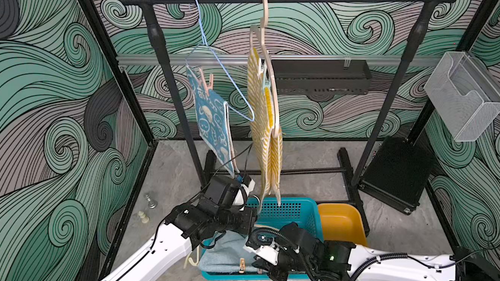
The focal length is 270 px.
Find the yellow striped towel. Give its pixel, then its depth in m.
(269, 150), 0.641 m
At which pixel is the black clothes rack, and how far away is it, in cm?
(357, 173), 97.6 cm
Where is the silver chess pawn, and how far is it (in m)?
(152, 204), 1.004 m
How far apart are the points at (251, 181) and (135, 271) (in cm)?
34.5
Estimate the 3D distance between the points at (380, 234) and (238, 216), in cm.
55.2
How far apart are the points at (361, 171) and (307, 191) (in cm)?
21.8
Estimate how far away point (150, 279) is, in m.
0.47
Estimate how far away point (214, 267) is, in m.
0.76
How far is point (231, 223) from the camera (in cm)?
64.0
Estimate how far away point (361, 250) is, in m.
0.55
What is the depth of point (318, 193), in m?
1.06
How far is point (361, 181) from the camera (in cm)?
101.3
